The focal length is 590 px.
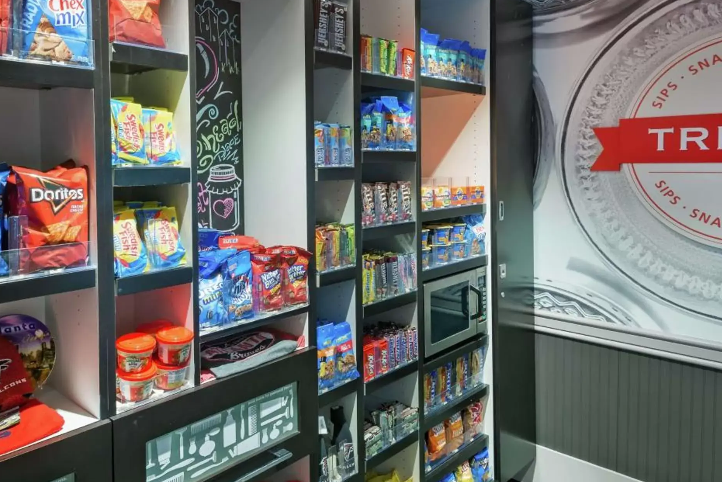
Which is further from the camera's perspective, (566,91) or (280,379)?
(566,91)

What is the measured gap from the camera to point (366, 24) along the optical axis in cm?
259

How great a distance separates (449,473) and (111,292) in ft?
6.81

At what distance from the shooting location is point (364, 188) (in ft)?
7.50

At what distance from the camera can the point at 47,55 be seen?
4.01 ft

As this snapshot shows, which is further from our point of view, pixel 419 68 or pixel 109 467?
pixel 419 68

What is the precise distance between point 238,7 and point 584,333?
8.07 feet

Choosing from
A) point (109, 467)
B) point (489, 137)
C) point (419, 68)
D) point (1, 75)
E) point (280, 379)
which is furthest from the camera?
point (489, 137)

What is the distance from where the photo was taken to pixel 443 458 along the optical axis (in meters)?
2.82

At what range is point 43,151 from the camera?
149cm

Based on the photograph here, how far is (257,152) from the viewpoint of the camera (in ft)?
6.83

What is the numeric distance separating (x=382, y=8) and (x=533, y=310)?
6.26ft

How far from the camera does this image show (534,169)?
3388mm

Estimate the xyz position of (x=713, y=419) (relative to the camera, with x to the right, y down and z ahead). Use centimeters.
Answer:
(165, 83, 305)

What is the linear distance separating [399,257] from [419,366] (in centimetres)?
49

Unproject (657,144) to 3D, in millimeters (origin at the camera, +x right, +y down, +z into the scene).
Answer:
(1442, -485, 3030)

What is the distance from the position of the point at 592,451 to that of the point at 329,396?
1.91 meters

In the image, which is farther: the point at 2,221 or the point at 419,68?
the point at 419,68

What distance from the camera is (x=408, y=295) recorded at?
2.52 m

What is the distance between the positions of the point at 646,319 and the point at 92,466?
275cm

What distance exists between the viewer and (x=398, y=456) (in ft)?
8.86

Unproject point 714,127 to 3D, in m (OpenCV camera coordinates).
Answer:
(1.63, -0.54, 2.89)

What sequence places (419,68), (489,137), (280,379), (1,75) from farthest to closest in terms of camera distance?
(489,137), (419,68), (280,379), (1,75)
